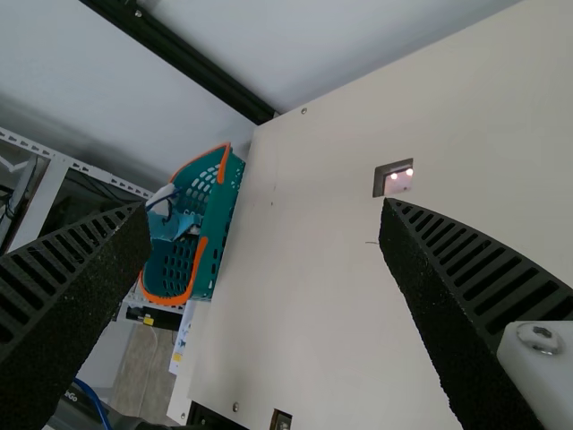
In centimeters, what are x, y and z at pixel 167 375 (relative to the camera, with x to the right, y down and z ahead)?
(-74.4, 100.5, 217.7)

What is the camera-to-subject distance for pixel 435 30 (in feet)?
1.860

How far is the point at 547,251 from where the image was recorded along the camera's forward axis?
1.105 ft

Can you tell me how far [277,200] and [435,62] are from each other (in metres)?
0.352

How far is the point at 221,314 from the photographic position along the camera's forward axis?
677 millimetres

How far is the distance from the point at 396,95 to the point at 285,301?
0.373 metres

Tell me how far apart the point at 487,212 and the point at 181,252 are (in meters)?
0.750

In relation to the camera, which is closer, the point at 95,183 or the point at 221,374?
the point at 221,374

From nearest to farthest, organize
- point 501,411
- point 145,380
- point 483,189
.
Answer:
point 501,411, point 483,189, point 145,380

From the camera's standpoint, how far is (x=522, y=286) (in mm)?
67

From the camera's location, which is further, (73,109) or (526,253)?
(73,109)

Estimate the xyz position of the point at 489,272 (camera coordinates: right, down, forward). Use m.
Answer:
(0.041, 0.012, 0.071)

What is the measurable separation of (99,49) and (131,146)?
1.517ft

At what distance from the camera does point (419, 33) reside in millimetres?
580

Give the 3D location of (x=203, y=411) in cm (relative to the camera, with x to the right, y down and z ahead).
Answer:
(-14.7, 34.7, 61.5)

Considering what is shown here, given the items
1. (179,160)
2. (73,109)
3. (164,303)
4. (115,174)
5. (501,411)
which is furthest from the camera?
(115,174)

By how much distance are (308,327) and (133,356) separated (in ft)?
8.409

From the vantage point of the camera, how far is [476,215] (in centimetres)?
39.7

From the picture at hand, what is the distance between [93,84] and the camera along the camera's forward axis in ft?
2.945

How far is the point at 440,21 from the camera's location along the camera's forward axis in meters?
0.552

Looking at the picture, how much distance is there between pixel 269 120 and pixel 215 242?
30.9 cm

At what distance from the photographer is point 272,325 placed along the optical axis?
0.567 m

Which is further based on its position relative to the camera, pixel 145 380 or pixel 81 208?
pixel 145 380
